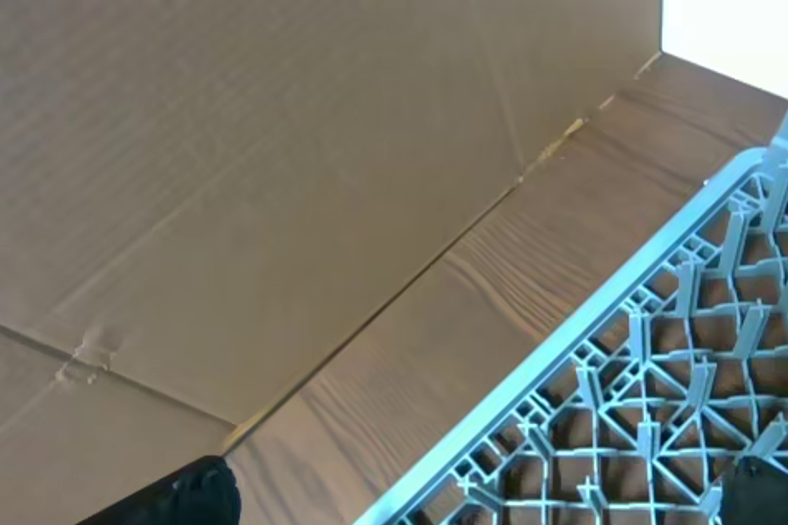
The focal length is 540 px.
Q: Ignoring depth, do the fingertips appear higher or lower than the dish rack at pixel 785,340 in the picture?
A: In the picture, the fingertips appear lower than the dish rack at pixel 785,340.
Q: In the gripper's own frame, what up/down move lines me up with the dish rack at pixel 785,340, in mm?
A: The gripper should go 138 mm down.
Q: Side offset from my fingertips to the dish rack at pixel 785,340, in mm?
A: Looks like 240 mm right.
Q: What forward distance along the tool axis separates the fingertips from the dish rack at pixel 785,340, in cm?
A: Still 28.6 cm.
